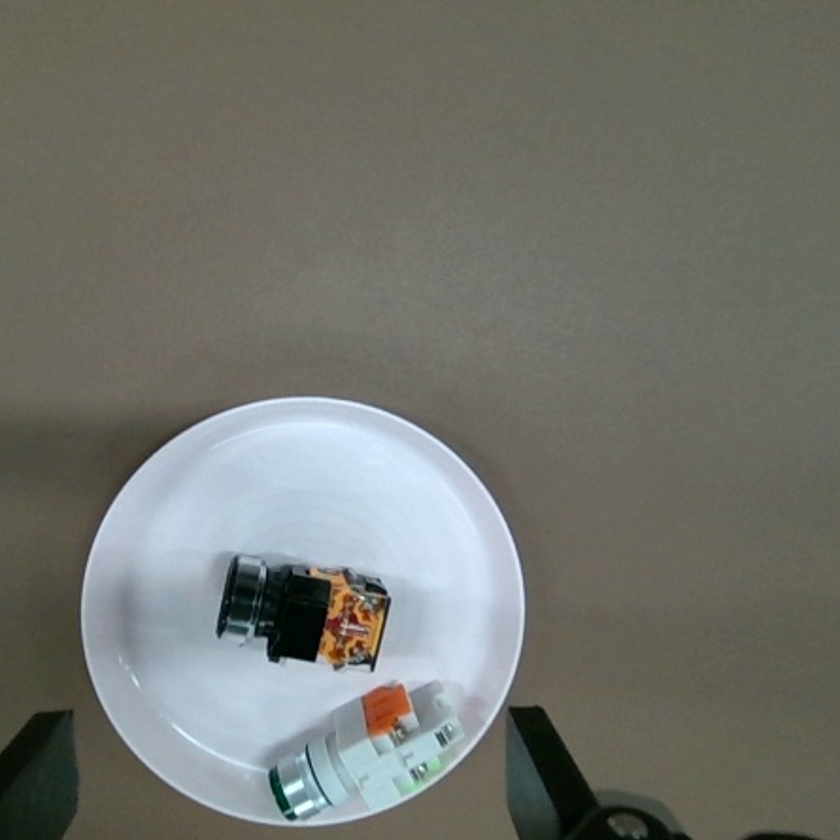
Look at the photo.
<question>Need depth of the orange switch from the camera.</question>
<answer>289 mm</answer>
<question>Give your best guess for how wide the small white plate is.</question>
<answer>187 mm</answer>
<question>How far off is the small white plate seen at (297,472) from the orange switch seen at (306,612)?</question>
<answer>59 mm</answer>
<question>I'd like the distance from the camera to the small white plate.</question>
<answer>311 mm</answer>
